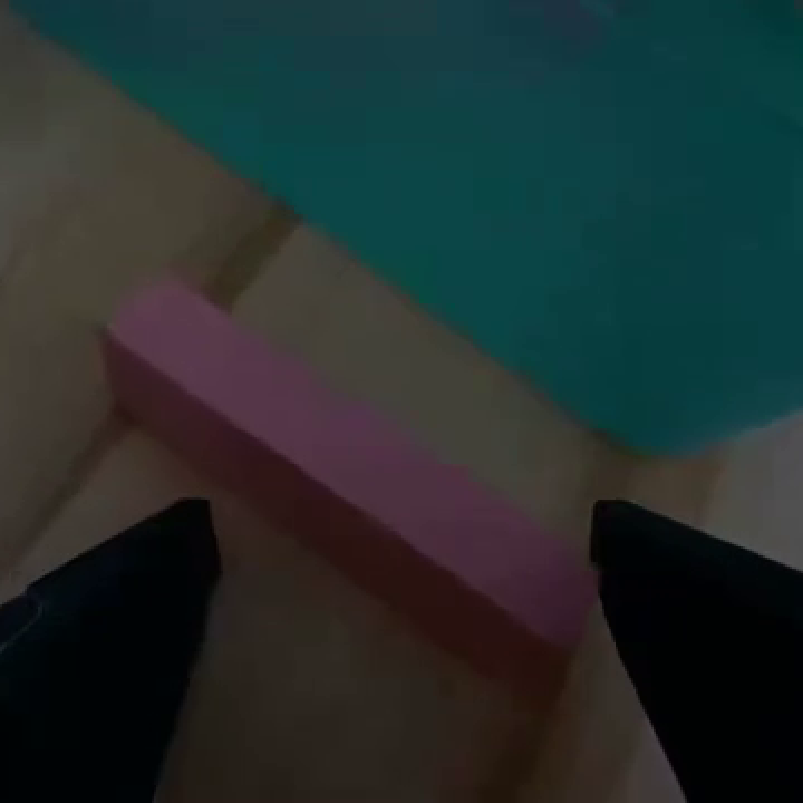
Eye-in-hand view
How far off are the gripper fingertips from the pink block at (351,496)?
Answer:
roughly 0.9 in
